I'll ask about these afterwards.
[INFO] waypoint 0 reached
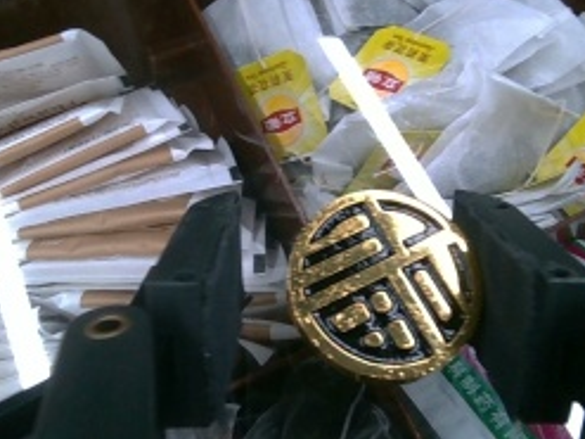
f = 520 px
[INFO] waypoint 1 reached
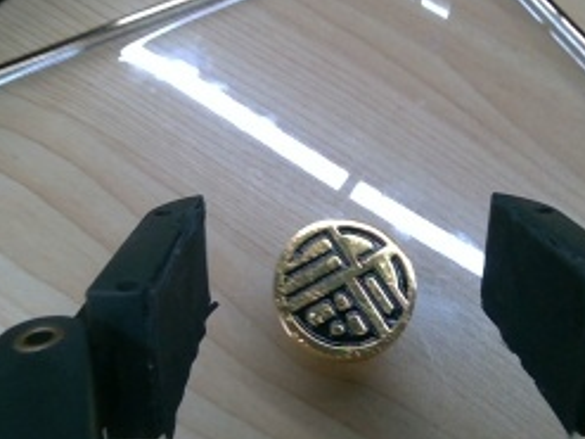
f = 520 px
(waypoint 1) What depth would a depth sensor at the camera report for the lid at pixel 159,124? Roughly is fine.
The camera is separated from the lid at pixel 159,124 by 17 cm.
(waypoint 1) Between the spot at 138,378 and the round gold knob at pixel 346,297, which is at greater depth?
Given the spot at 138,378 and the round gold knob at pixel 346,297, the farther one from the lens is the round gold knob at pixel 346,297.
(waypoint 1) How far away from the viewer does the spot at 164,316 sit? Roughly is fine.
Measured from the camera, the spot at 164,316 is 7 cm away.
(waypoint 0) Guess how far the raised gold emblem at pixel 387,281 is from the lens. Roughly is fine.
Seen from the camera, the raised gold emblem at pixel 387,281 lies at a depth of 8 cm.
